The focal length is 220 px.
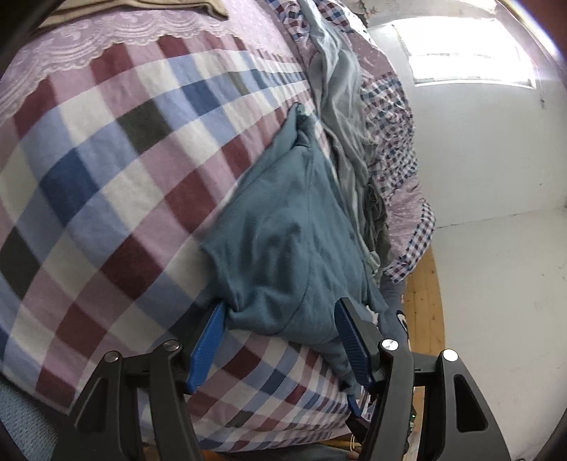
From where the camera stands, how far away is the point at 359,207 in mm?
518

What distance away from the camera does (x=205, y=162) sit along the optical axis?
0.112 metres

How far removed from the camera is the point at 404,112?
0.722 m

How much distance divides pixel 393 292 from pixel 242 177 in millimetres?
1135

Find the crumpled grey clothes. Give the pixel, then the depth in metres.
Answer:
[341,117], 0.490 metres

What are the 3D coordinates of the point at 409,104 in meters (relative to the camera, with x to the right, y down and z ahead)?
(0.612, -0.663, 0.727)

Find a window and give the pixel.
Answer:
(467,54)

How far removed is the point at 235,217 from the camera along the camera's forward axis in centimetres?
11.4

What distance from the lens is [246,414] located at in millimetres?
146

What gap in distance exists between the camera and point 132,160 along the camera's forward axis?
3.08 inches

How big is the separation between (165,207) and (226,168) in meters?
0.049

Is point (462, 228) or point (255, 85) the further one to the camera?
point (462, 228)

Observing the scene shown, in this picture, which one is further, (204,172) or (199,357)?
(204,172)

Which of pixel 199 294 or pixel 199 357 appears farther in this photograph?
pixel 199 294

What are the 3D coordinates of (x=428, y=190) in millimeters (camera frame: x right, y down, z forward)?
(1109, -414, 1306)

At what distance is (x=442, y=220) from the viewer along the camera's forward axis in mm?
1429

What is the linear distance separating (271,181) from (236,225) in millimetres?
46

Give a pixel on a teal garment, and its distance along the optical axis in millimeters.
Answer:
(287, 227), 146 millimeters

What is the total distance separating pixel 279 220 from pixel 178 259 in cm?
6.8

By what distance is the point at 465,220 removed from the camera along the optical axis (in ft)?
4.343
